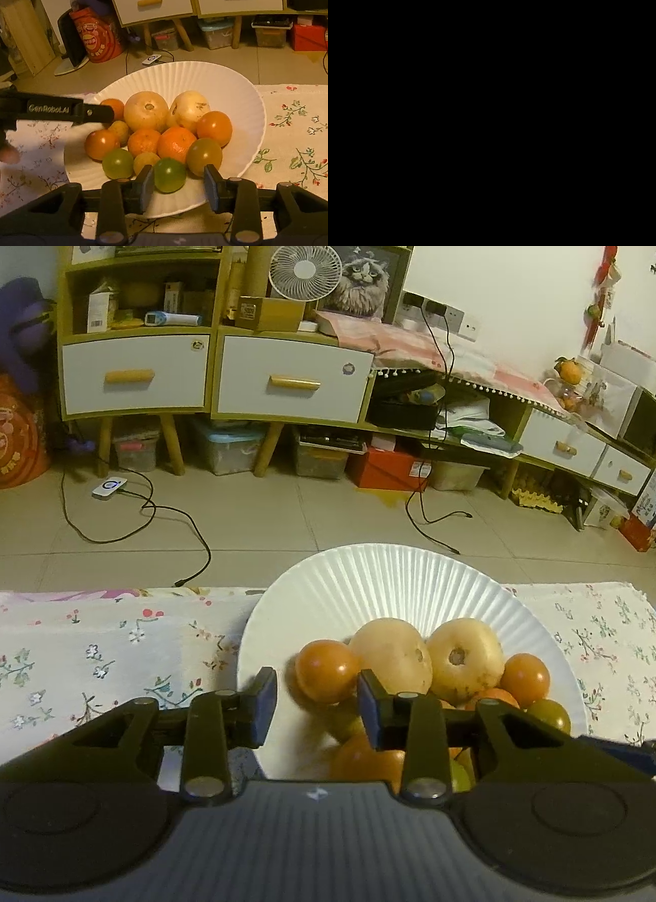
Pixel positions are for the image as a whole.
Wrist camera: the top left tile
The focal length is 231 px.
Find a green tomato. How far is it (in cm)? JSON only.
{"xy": [170, 174], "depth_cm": 17.2}
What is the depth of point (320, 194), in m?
0.162
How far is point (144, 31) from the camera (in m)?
1.082
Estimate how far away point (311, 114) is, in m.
0.231
